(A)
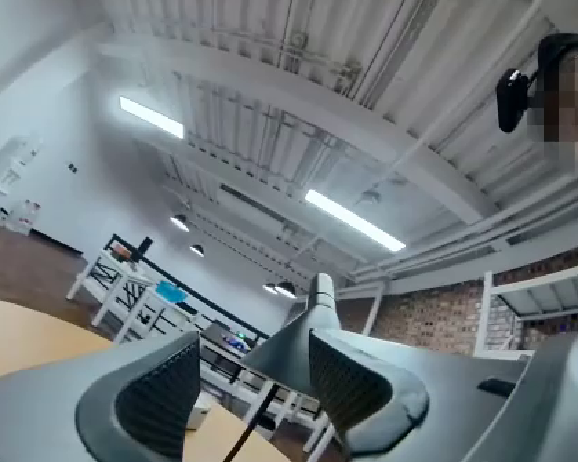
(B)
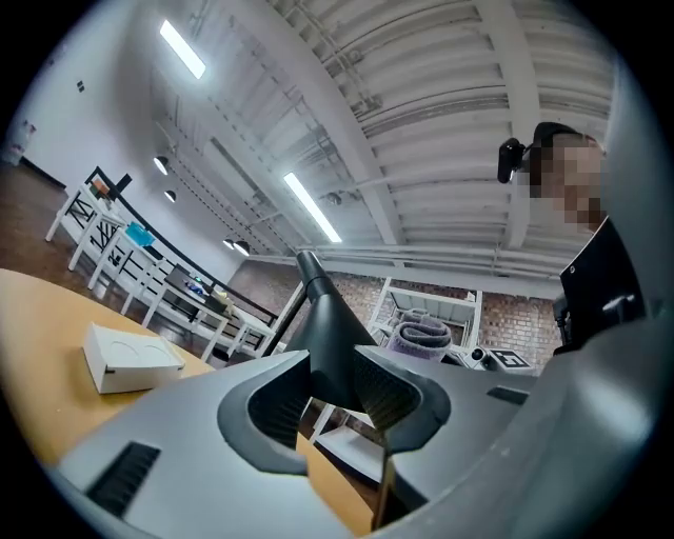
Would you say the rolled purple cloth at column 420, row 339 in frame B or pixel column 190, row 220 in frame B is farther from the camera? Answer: Pixel column 190, row 220 in frame B, I'd say.
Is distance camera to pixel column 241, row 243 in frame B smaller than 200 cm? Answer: no
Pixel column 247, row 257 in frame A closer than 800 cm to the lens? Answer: yes
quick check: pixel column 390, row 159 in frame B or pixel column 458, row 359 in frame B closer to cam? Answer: Pixel column 458, row 359 in frame B is closer to the camera.
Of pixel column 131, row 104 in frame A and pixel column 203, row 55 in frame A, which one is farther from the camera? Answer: That would be pixel column 131, row 104 in frame A.
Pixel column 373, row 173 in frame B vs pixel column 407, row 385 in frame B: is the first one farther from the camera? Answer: yes
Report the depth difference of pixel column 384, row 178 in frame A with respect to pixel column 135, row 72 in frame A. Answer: That's about -36 cm.
